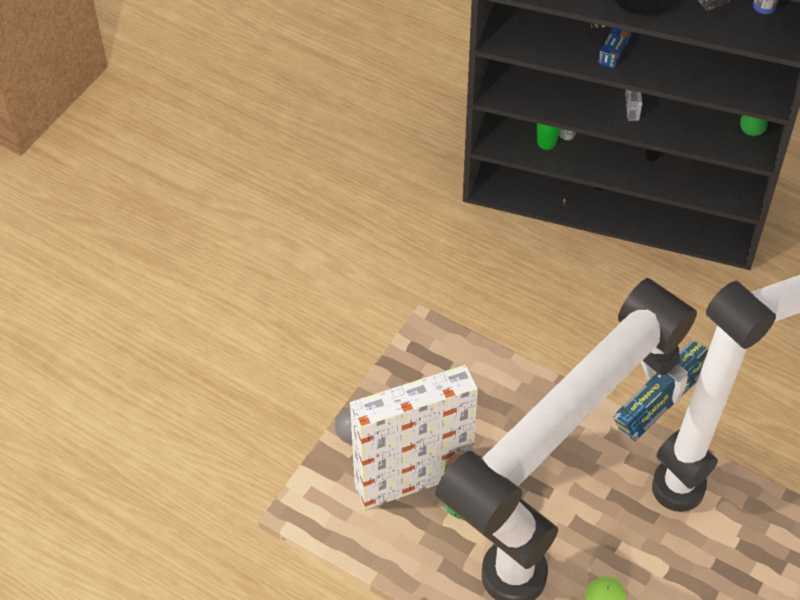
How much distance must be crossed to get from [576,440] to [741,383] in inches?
48.40

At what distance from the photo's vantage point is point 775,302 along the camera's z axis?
94.36 inches

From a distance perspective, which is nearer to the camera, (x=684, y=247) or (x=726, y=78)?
(x=726, y=78)

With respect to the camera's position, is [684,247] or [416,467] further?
[684,247]

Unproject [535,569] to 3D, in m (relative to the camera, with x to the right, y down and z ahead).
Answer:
(0.227, 0.452, 2.680)

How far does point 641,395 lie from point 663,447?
102mm

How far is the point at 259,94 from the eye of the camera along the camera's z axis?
4.527 meters

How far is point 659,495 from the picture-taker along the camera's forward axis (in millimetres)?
2769

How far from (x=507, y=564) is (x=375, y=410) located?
1.104 ft

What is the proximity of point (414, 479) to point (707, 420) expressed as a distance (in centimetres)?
52.1

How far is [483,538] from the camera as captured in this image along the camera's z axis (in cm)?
275.2

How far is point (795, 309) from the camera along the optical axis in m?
2.425

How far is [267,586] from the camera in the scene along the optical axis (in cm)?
366.1

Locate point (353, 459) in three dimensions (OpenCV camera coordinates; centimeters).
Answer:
(-8.0, 27.3, 273.2)

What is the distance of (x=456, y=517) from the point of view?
276.7 cm

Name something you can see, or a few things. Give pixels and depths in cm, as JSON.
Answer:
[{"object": "box", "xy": [411, 434], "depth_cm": 263.2}]

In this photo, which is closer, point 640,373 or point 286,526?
point 286,526

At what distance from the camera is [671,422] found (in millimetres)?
3906
